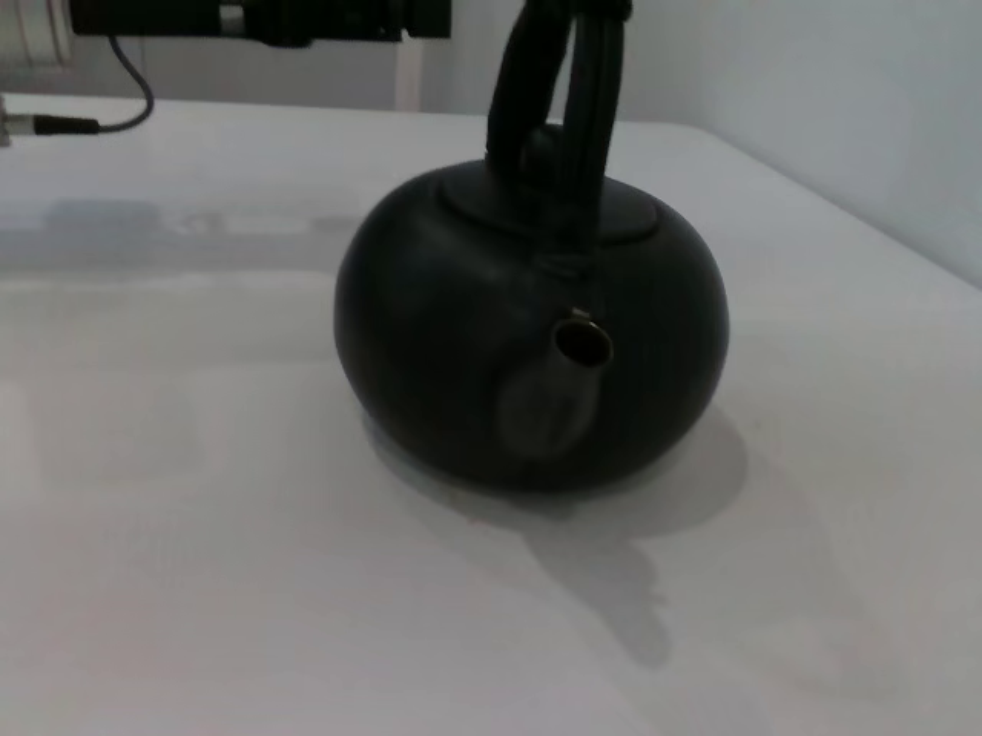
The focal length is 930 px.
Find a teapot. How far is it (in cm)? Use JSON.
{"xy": [445, 338], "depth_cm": 27.0}
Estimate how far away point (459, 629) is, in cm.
25.6
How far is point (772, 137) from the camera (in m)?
0.69
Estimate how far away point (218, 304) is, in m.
0.41
